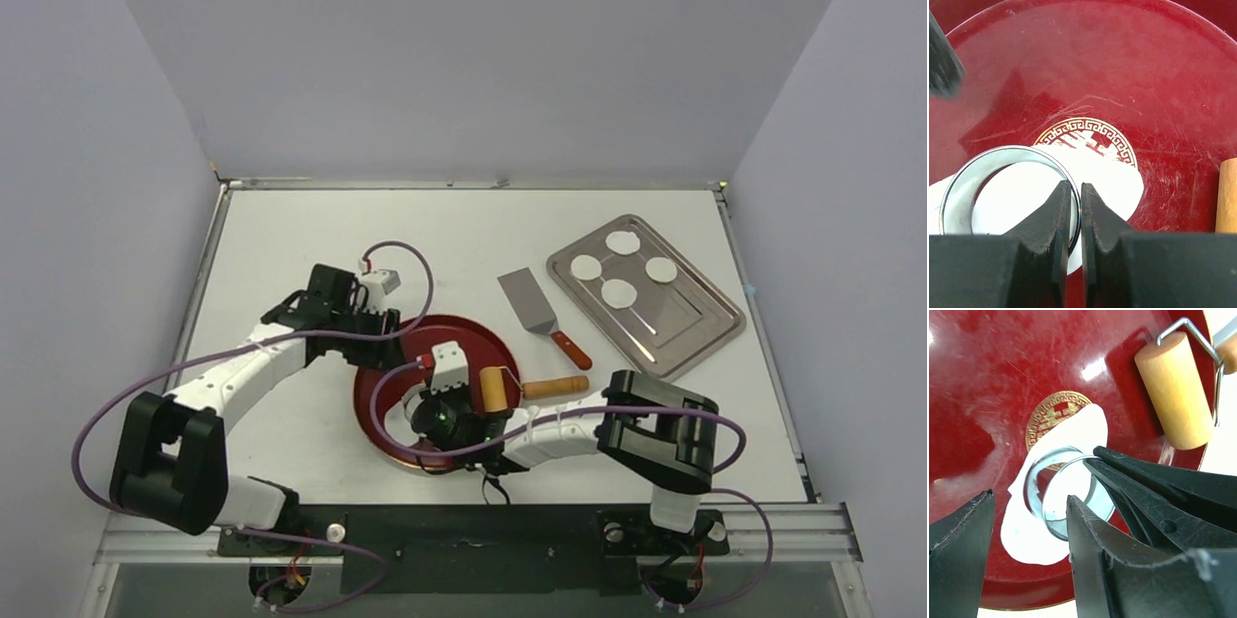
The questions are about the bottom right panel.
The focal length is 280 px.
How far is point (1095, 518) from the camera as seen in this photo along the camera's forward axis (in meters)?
0.108

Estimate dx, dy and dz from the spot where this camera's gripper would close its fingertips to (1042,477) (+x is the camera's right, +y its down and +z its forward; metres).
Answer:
(-0.005, -0.007, 0.080)

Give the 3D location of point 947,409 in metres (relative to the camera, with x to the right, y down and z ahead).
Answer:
(-0.091, -0.037, 0.176)

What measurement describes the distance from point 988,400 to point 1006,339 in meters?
0.043

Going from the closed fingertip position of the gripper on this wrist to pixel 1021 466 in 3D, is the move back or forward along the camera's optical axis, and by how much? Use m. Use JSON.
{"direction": "forward", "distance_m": 0.072}

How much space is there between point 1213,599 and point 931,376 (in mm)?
187

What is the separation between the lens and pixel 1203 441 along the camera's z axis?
264 mm

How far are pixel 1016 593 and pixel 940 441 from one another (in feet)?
0.488

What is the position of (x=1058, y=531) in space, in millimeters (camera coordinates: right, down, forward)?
(-21, 55, 227)

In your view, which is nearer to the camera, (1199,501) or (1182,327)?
(1199,501)

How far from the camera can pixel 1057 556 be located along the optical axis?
26.2 centimetres

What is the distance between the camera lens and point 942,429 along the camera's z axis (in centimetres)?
17.8

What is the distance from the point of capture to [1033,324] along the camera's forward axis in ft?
0.635

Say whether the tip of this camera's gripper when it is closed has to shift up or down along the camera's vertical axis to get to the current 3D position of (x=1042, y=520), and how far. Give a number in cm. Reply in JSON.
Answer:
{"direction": "down", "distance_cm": 3.0}

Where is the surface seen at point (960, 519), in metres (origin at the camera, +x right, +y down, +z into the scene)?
(-0.045, 0.020, 0.096)

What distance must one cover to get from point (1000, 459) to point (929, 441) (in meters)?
0.053

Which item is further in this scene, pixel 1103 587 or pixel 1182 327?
pixel 1182 327

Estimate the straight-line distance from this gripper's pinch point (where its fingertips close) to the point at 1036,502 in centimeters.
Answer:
8.5

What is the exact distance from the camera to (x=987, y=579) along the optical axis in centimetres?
22.4

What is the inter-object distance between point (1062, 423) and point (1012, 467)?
0.177ft

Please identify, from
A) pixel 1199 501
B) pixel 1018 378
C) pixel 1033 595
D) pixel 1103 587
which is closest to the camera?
pixel 1103 587

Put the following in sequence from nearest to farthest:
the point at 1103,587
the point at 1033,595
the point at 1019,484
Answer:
the point at 1103,587 → the point at 1019,484 → the point at 1033,595

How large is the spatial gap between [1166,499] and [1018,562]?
0.450 ft

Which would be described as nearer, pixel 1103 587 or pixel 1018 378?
pixel 1103 587

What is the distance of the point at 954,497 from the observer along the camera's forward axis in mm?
195

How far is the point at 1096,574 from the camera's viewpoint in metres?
0.074

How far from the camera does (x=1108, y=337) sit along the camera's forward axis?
23.0 cm
